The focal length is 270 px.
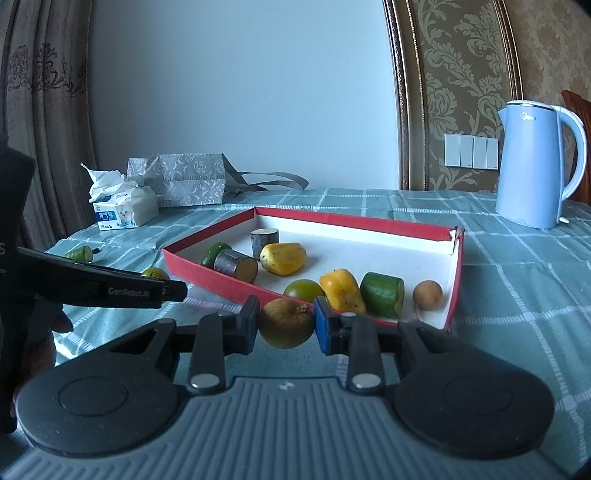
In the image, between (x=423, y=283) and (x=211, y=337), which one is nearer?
(x=211, y=337)

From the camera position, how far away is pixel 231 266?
0.895 feet

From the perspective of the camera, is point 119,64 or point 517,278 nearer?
point 517,278

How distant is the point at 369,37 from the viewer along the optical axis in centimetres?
61.0

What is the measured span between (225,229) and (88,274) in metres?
0.292

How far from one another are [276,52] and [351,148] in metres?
0.378

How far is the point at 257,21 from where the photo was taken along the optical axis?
0.674 metres

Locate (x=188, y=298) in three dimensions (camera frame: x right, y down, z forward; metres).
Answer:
(-0.104, 0.068, 0.278)

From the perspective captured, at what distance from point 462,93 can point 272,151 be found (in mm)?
597

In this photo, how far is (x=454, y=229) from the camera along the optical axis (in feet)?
0.948

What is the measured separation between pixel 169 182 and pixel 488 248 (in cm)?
66.3

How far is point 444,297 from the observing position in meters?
0.225

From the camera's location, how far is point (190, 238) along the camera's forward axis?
0.357 meters

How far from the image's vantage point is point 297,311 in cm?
12.6

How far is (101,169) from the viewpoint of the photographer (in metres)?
1.060

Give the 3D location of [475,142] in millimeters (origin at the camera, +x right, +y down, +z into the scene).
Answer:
(520, -254, 591)

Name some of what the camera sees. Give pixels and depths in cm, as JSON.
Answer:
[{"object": "brown round fruit", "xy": [285, 323], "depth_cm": 12.2}]

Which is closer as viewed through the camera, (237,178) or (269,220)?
(269,220)
